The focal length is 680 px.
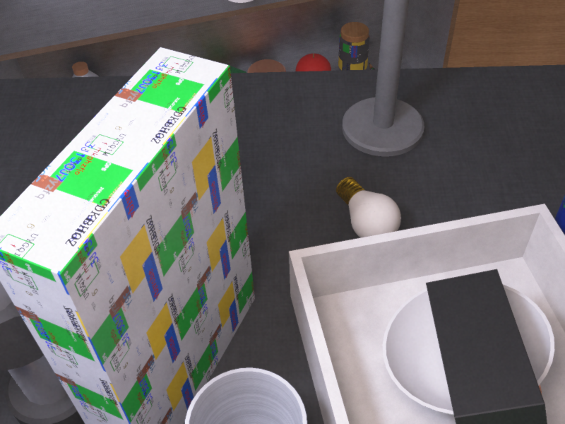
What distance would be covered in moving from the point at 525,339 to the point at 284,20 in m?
1.067

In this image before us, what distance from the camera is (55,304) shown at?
393 mm

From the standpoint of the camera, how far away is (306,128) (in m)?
0.865

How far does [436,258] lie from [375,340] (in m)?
0.106

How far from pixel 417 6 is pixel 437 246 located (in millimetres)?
903

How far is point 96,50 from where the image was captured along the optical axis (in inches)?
55.43

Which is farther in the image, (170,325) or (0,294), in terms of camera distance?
(170,325)

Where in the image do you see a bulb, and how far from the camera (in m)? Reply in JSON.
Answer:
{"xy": [369, 209], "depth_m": 0.705}

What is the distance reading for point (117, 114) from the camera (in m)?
0.443

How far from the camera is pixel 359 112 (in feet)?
2.825

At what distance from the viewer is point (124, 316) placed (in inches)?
17.39

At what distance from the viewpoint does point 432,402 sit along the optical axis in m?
0.565

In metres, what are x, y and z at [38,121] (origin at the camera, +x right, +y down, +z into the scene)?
(-0.321, -0.119, 0.889)

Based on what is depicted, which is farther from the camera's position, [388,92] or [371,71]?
[371,71]

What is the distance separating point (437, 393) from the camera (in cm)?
58.3

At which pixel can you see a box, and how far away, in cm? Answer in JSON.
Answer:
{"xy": [484, 352], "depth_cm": 51.5}

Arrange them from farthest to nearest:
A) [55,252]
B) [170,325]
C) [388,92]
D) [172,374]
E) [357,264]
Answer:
[388,92] > [357,264] > [172,374] > [170,325] > [55,252]

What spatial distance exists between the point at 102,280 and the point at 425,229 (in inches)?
13.88

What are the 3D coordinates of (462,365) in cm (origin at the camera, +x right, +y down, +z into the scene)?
(13.6, 11.6, 51.1)
